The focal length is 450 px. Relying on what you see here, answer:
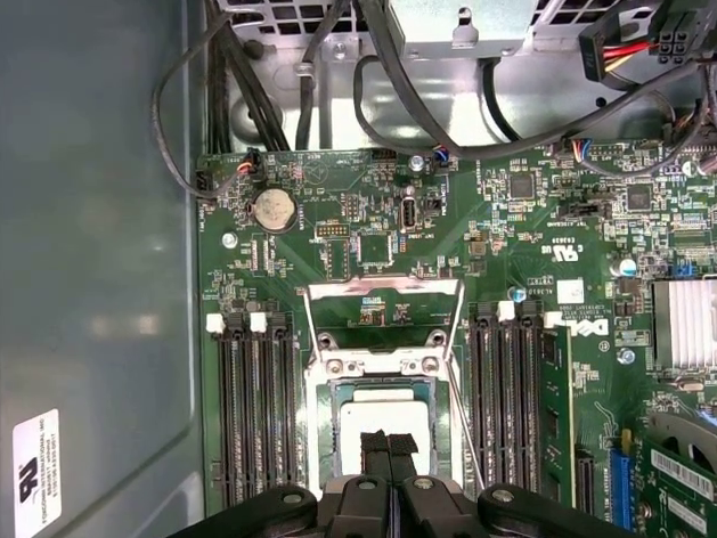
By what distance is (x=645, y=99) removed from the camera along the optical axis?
236 millimetres

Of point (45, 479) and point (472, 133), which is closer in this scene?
point (45, 479)

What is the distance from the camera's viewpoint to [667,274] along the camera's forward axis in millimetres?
221

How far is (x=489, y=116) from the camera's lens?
0.239 meters

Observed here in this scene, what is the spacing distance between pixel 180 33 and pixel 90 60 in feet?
0.279

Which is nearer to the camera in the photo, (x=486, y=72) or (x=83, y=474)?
(x=83, y=474)

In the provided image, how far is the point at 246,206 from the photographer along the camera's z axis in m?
0.222

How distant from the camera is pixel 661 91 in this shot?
229 mm

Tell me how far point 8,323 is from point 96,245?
0.140 feet

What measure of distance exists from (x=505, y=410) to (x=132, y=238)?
183 mm

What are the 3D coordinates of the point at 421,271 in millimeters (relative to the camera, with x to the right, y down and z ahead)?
(31, 1, 224)

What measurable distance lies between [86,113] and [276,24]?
11.9 centimetres

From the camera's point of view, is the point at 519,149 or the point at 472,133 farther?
the point at 472,133

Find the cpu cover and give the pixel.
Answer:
[336, 288]

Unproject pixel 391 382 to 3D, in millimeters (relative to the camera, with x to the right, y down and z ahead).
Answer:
(16, 55, 218)

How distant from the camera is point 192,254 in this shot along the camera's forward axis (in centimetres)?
22.1

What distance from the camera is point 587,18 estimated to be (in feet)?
0.748

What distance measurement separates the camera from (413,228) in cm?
22.4
